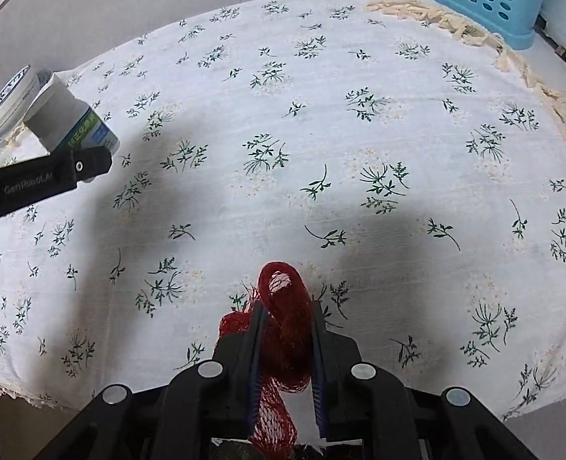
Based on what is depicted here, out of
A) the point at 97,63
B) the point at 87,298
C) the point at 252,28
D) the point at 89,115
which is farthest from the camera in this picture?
the point at 97,63

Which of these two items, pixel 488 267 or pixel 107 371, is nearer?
pixel 488 267

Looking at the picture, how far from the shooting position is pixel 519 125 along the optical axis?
0.212 meters

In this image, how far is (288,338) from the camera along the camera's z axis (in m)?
0.112

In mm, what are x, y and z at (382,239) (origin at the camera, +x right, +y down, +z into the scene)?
(66, 6, 199)

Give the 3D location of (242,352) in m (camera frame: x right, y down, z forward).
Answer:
(-0.012, 0.036, 0.087)

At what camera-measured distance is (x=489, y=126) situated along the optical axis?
0.218 metres

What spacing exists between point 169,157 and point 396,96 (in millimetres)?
217

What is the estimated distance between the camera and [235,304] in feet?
0.661

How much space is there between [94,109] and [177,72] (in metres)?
0.137

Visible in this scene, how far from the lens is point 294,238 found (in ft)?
0.698

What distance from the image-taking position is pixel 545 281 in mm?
158

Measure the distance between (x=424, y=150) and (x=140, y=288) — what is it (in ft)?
0.809

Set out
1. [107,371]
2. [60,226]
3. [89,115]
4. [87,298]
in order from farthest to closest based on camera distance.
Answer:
1. [60,226]
2. [87,298]
3. [107,371]
4. [89,115]

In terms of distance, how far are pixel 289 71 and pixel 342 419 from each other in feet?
1.018

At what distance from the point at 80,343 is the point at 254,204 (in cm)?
19.3

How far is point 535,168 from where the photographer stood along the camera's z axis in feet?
0.632

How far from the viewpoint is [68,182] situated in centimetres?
11.9

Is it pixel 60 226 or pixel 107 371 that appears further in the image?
pixel 60 226

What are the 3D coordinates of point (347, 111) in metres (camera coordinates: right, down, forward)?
(0.055, -0.103, 0.252)

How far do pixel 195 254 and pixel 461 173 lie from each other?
0.690 ft

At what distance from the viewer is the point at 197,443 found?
0.052 metres

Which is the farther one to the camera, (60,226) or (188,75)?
(188,75)
